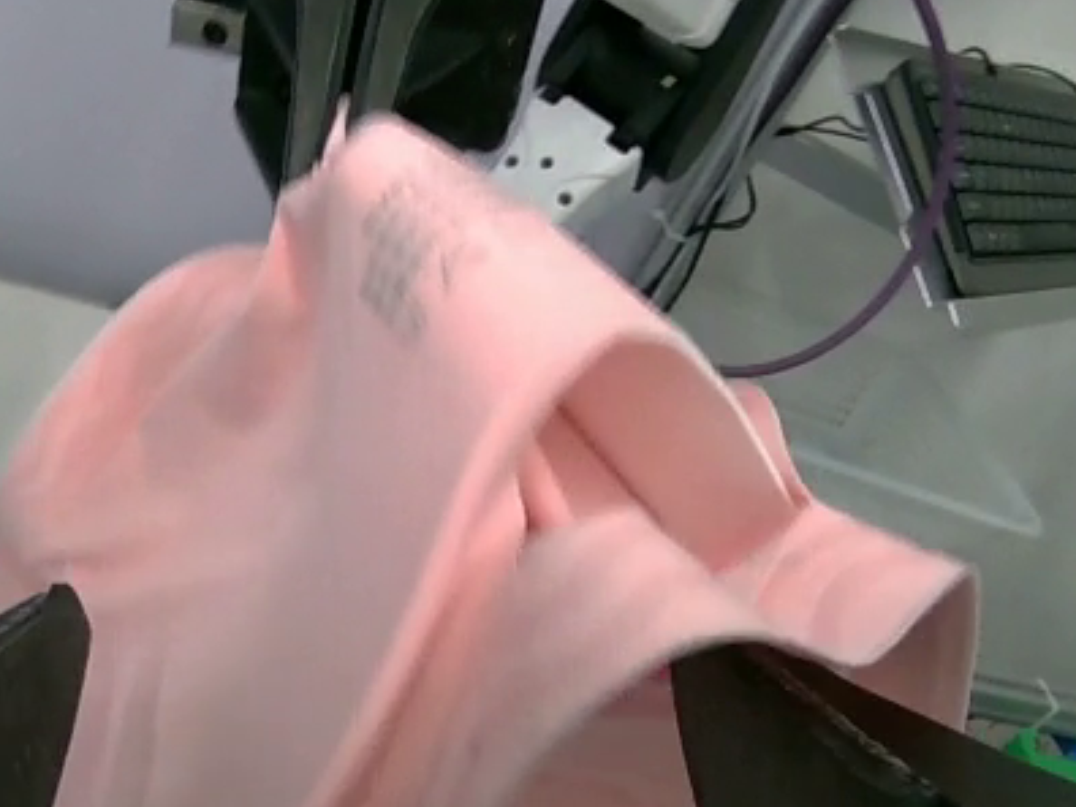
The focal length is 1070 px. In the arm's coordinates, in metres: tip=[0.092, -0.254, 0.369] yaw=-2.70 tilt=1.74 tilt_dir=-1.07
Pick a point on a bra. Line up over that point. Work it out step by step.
Bra: at (422, 566)
Where the gripper would land: below the image
Error right in the image ≈ -0.005 m
Error up in the image ≈ -0.022 m (measured parallel to the ground, though from here the point appears above the landing spot)
Image right, in the arm's axes = (cos(yaw), sin(yaw)) = (cos(-2.70), sin(-2.70)) = (-0.904, -0.427)
Image up, in the arm's axes = (-sin(yaw), cos(yaw)) = (0.427, -0.904)
Move = error right × image right + error up × image up = -0.005 × (-0.904, -0.427) + (-0.022) × (0.427, -0.904) = (-0.005, 0.022) m
Target = tip + move = (0.092, -0.254) + (-0.005, 0.022) = (0.087, -0.232) m
Distance to move = √((-0.005)² + 0.022²) = 0.023 m
Lined up before the move (within 0.02 m)? 0.023 ≥ 0.02, so no
